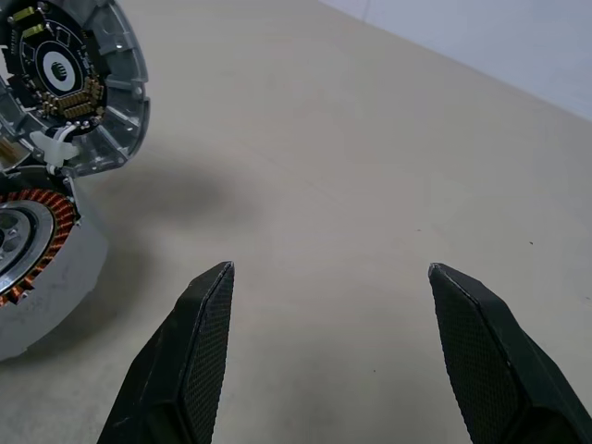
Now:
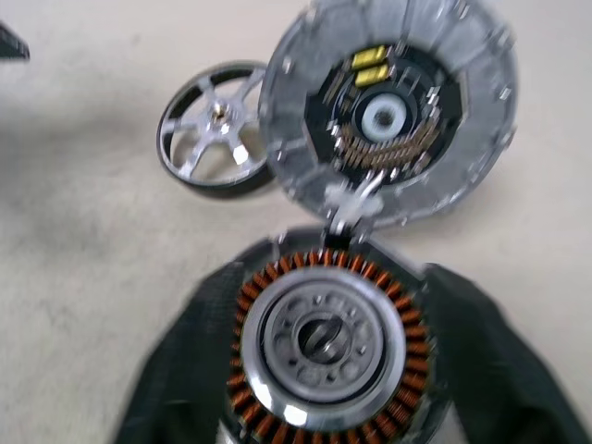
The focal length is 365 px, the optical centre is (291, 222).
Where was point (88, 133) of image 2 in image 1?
out of view
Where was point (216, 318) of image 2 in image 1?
on the gripper
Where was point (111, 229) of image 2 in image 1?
out of view
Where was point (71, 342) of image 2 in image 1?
out of view
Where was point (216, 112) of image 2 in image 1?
out of view
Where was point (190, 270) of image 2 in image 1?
out of view
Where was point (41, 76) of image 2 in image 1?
out of view
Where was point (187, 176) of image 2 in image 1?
out of view
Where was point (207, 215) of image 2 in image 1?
out of view
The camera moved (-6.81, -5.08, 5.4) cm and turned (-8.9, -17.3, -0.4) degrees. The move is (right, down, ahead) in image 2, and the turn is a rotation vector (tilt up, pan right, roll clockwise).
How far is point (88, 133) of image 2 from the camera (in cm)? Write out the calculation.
Same point in image 1: out of view, so can't triangulate
Depth ≈ 21.7 cm
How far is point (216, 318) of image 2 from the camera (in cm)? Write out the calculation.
Same point in image 1: it moves with the camera, so can't triangulate
Depth ≈ 8.8 cm
